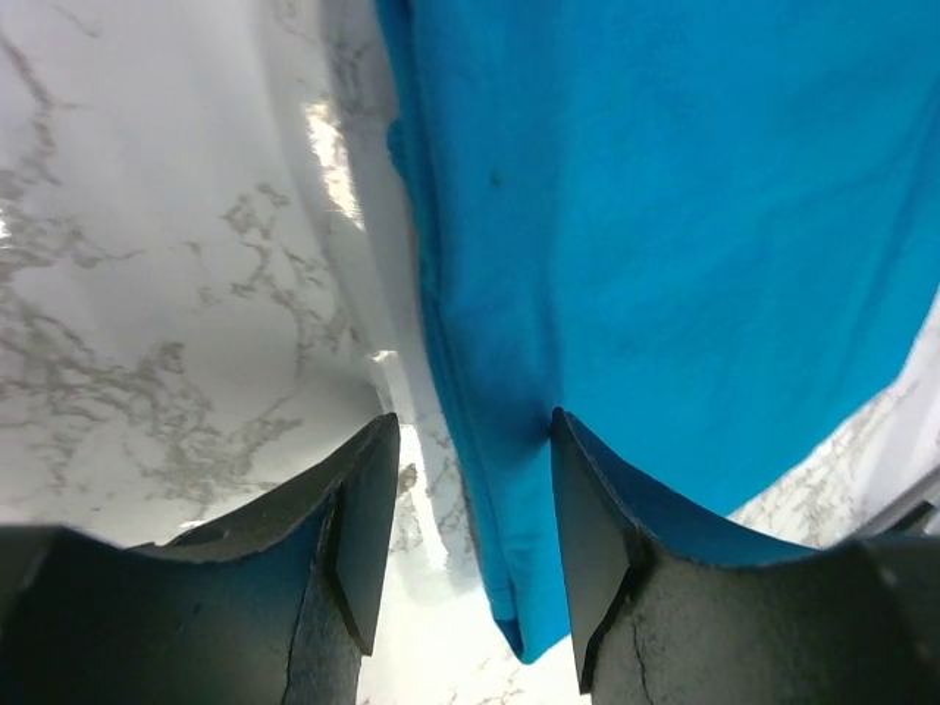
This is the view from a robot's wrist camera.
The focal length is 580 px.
(1) what's the side-to-side gap from the fingers to the blue cloth at (677, 199)
Solution: 5.7 centimeters to the right
(2) How far forward until the jaws are level with the blue cloth at (677, 199)?
Solution: 5.3 centimeters
